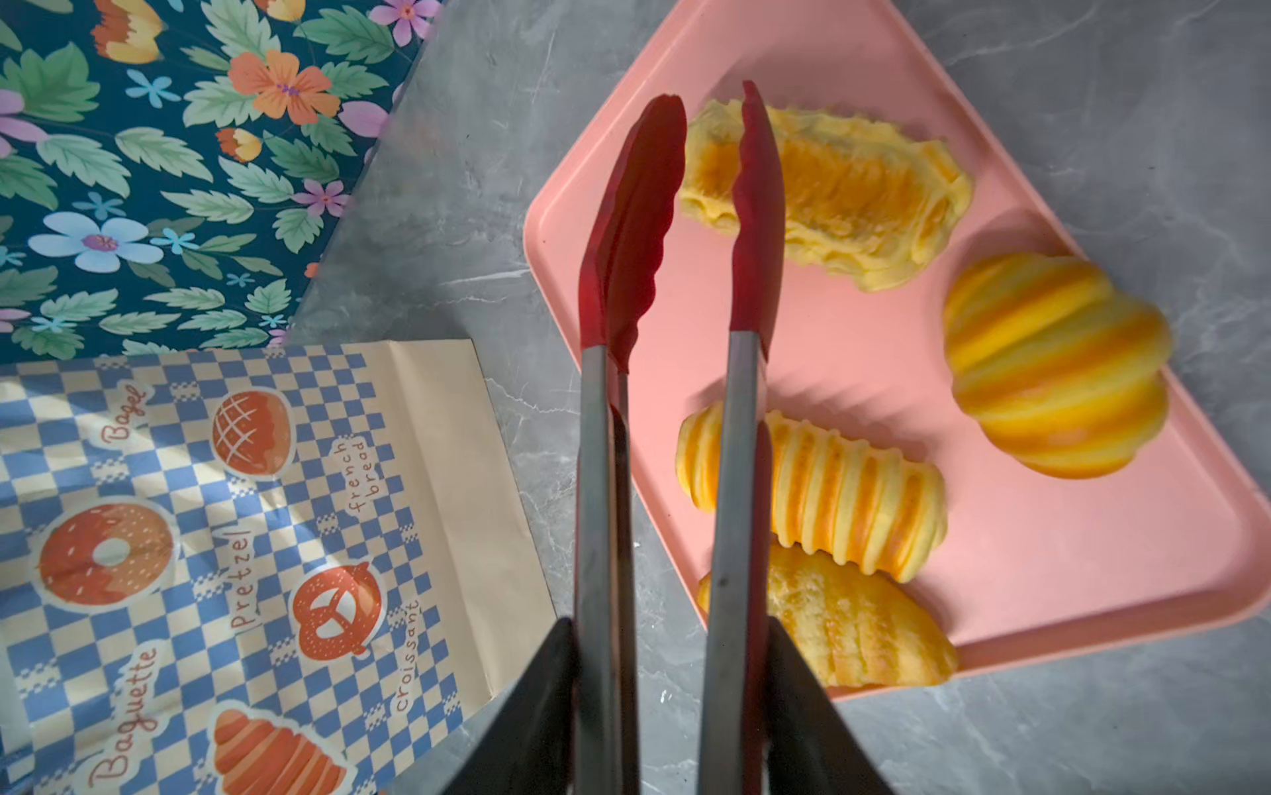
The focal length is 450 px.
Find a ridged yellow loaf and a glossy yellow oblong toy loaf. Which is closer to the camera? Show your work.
Ridged yellow loaf: pixel (867, 638), depth ≈ 22.4 cm
Glossy yellow oblong toy loaf: pixel (1056, 352), depth ≈ 16.0 cm
Depths: 16.0 < 22.4
Answer: glossy yellow oblong toy loaf
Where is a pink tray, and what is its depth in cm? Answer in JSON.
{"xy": [1070, 567], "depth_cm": 20.5}
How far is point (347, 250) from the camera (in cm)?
54.7
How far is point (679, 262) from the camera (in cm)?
29.8
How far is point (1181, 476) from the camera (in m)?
0.18
